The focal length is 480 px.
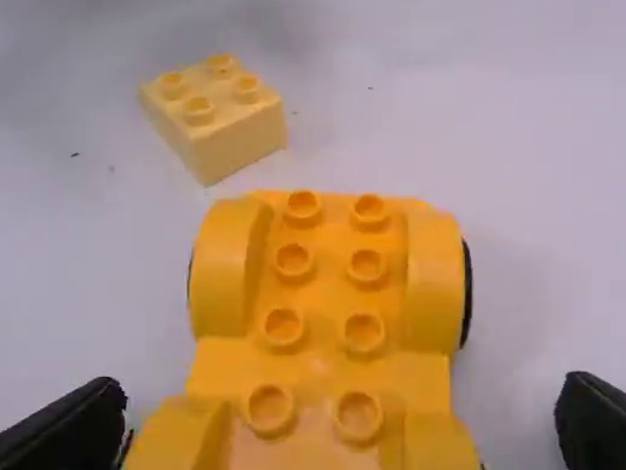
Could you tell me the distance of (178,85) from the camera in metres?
0.148

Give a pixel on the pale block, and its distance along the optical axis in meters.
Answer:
(218, 112), 0.145 meters

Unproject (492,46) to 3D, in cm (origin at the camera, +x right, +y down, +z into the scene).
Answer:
(7.7, -8.1, 19.7)

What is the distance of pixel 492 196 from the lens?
0.145 meters

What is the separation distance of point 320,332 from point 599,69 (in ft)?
0.554

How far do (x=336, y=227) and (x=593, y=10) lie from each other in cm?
19.2

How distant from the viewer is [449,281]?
0.093 metres

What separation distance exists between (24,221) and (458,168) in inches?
5.37

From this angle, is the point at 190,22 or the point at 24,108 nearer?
the point at 24,108

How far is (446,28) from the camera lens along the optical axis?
8.15 inches

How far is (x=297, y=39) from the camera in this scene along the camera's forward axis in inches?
8.09

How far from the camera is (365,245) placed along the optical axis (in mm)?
110

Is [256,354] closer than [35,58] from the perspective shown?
Yes

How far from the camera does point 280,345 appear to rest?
0.304 ft

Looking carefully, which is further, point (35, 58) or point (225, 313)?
point (35, 58)

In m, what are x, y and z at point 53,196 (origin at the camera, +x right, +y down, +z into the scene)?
(-0.082, -0.012, 0.154)

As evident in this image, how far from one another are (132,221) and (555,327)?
123 millimetres

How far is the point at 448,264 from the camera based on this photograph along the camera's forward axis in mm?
94
